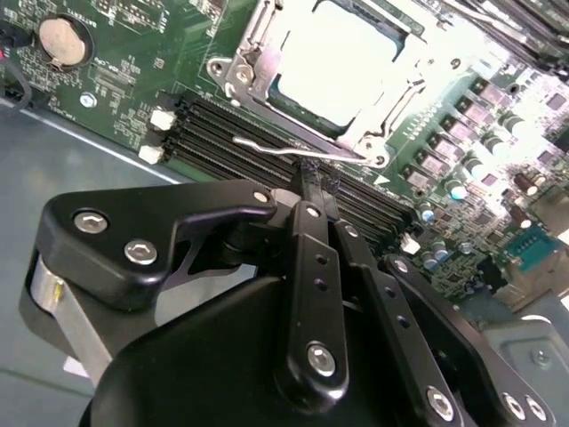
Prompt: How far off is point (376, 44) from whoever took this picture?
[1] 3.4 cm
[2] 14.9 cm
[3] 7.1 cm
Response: 2

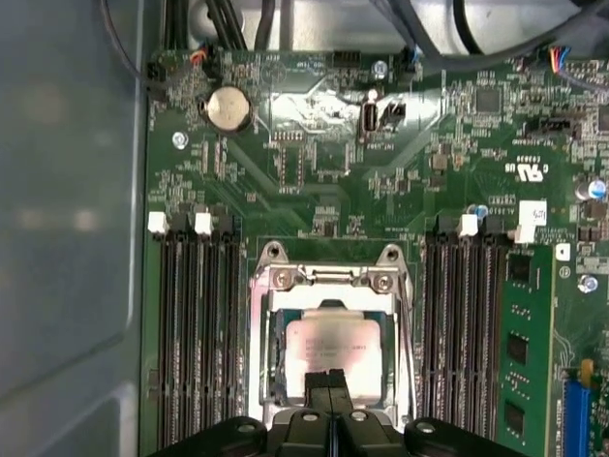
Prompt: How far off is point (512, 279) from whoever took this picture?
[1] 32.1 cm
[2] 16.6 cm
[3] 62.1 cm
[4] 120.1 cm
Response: 2

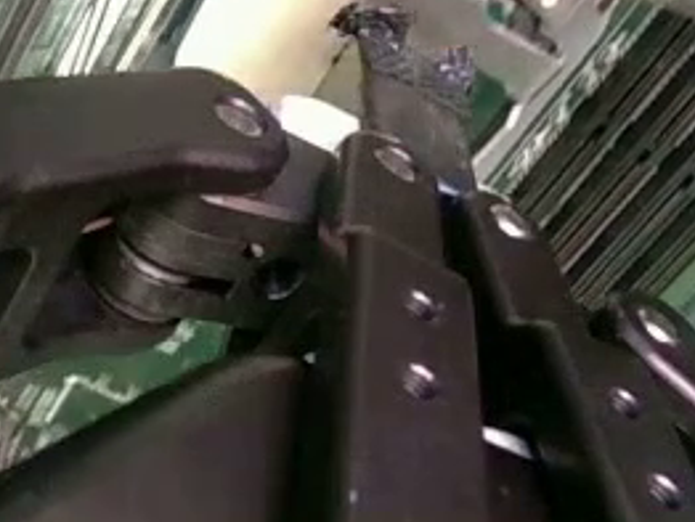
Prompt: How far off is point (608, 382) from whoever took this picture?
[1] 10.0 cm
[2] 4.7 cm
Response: 1

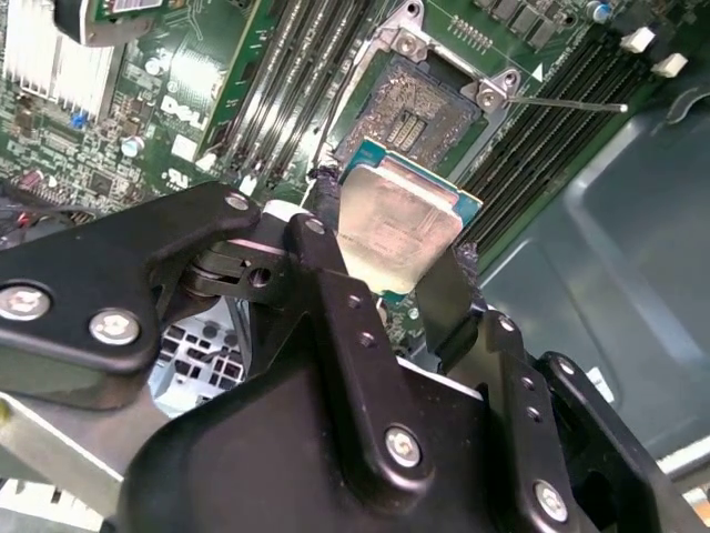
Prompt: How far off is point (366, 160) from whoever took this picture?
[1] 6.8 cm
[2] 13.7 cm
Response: 2

